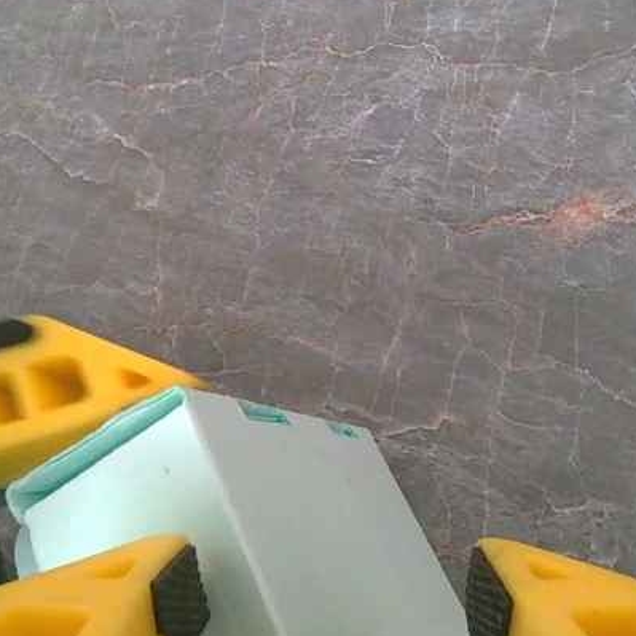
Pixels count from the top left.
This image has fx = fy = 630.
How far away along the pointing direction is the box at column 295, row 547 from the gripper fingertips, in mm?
12
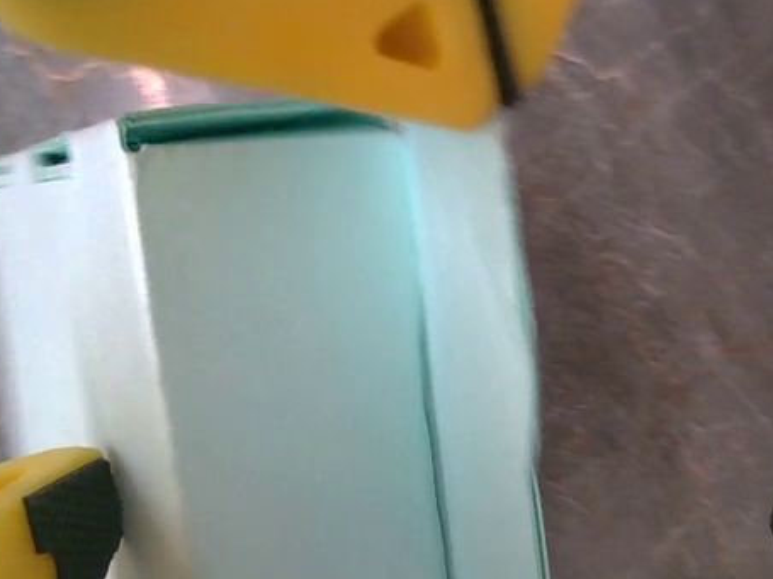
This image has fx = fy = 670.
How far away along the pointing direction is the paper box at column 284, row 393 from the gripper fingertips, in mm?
6
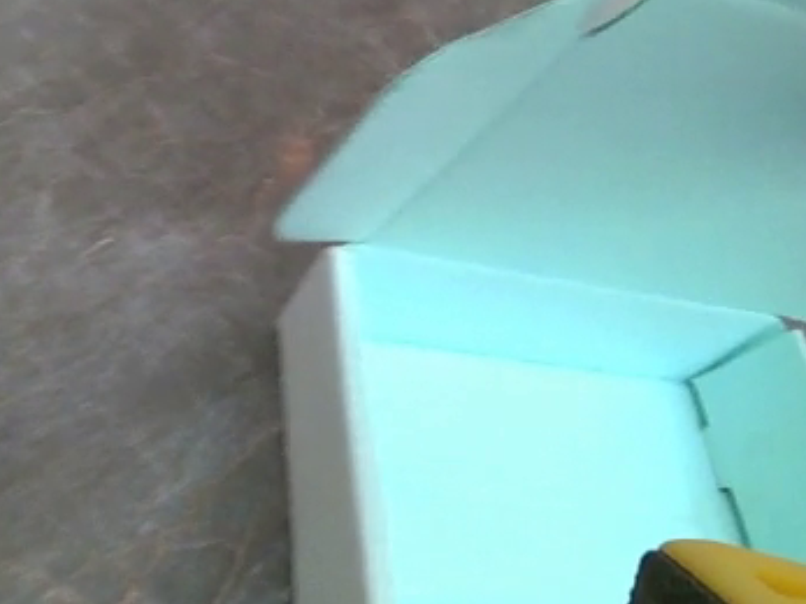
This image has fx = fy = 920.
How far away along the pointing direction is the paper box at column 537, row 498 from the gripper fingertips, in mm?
129
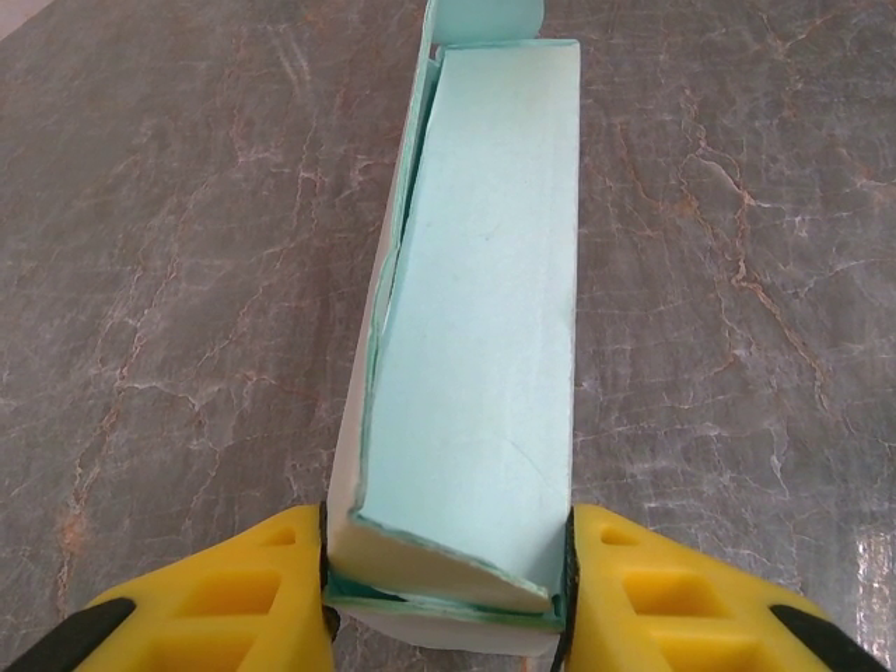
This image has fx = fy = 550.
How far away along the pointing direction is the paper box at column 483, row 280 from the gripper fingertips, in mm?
35
